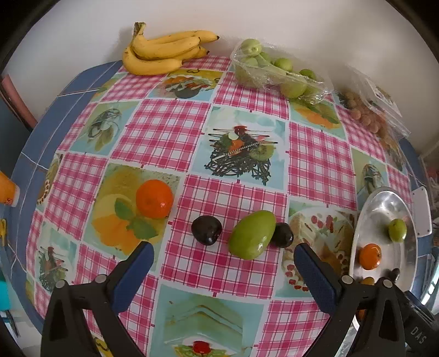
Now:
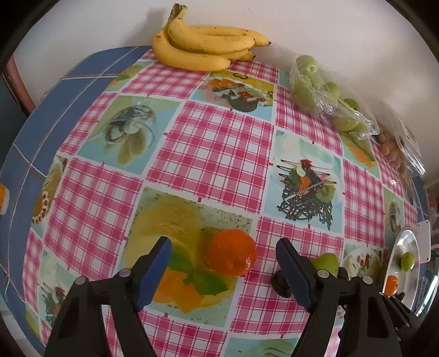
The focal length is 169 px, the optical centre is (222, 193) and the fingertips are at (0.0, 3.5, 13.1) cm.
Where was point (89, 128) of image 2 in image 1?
[78, 131]
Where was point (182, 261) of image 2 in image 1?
[127, 211]
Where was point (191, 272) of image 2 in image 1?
[132, 220]
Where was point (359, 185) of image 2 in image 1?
[312, 144]
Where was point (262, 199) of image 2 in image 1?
[191, 161]
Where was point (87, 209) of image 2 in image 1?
[73, 184]
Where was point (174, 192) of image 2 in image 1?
[126, 163]
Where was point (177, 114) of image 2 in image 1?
[135, 110]
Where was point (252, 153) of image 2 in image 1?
[186, 128]
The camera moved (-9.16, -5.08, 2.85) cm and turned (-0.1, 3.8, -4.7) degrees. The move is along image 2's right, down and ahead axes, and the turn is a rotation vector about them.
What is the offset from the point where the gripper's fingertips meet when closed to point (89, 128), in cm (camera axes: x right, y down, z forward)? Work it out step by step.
Same point in image 1: (78, 131)
Lens distortion: too large to triangulate
Estimated depth ≈ 17.5 cm
Right of the camera ≈ -19.2 cm
Down from the camera ≈ -9.4 cm
Offset = (right, down, depth) − fingertips = (-19.2, -9.4, 17.5) − (0.0, 3.5, 13.1) = (-19.2, -12.9, 4.4) cm
Would the fingertips close on that exact spot? no
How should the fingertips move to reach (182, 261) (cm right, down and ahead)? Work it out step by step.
Same point in image 1: (127, 211)
Lens distortion: too large to triangulate
Estimated depth ≈ 14.4 cm
Right of the camera ≈ -3.7 cm
Down from the camera ≈ 6.2 cm
Offset = (right, down, depth) − fingertips = (-3.7, 6.2, 14.4) − (0.0, 3.5, 13.1) = (-3.7, 2.7, 1.3) cm
Would the fingertips close on that exact spot? no
